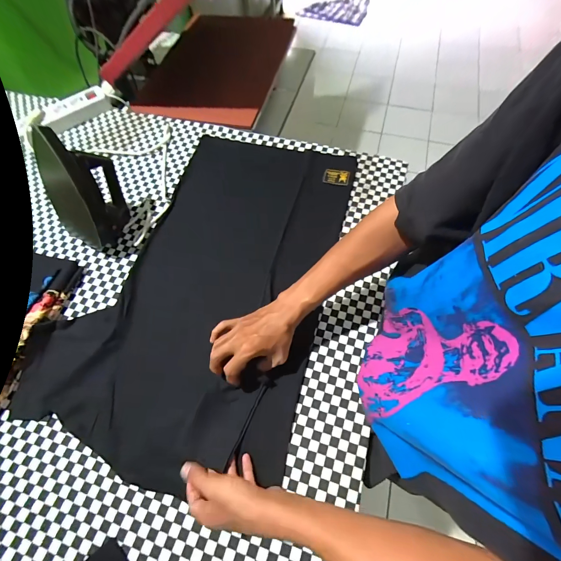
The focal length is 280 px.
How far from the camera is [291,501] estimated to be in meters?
0.308

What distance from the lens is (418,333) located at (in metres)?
0.323

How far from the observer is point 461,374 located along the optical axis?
0.782 feet

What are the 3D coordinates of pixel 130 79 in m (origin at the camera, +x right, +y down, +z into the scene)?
(-0.509, -0.679, 0.950)

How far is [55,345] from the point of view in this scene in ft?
1.600

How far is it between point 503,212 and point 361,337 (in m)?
0.312

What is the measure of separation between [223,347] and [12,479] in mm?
374

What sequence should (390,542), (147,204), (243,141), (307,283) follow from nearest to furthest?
(390,542)
(307,283)
(147,204)
(243,141)

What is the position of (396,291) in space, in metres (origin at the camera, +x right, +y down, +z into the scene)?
(0.146, 0.014, 0.354)

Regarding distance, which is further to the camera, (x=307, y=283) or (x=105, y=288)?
(x=105, y=288)

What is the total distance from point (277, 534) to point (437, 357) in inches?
9.70

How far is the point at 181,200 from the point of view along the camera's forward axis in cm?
63.2

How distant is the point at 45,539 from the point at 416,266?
2.082 feet

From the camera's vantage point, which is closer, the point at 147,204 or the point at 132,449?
the point at 132,449

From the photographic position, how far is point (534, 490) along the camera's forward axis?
148 mm

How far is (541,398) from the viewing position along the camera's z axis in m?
0.158

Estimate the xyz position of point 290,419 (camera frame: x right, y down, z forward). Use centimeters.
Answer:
(1.6, 21.6, 43.4)

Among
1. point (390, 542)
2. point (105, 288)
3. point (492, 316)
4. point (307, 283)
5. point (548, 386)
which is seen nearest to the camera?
point (548, 386)

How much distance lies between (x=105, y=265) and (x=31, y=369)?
0.213 meters

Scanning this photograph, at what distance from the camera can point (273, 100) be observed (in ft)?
3.786

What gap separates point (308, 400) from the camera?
0.443 meters

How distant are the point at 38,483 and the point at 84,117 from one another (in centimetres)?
80.1

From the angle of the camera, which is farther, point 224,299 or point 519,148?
point 224,299
